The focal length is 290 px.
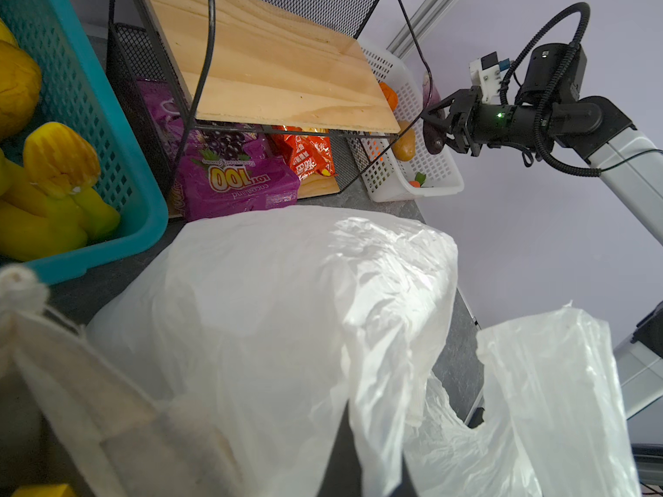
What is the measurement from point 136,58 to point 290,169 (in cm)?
18.1

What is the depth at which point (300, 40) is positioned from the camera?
1.147 ft

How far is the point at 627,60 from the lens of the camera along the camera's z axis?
45.3cm

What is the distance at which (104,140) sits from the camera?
26.7cm

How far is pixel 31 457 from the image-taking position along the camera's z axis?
24.0cm

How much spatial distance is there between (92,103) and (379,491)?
0.336 metres

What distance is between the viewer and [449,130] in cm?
43.8

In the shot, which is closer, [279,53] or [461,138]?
[279,53]

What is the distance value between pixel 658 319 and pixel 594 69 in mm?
448

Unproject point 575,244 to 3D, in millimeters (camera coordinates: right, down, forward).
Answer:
(510, -8, 560)

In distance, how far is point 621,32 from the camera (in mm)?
451

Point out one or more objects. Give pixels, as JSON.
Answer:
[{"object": "plastic bag", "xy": [280, 306]}, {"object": "white basket", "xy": [442, 184]}]

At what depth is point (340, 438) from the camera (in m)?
0.073

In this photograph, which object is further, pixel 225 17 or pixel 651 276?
pixel 651 276

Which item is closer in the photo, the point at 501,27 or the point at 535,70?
the point at 535,70

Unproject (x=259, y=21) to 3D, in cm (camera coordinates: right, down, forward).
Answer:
(-7.4, -22.5, 31.8)

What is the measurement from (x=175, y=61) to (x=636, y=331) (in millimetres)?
528

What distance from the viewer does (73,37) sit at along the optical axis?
270mm
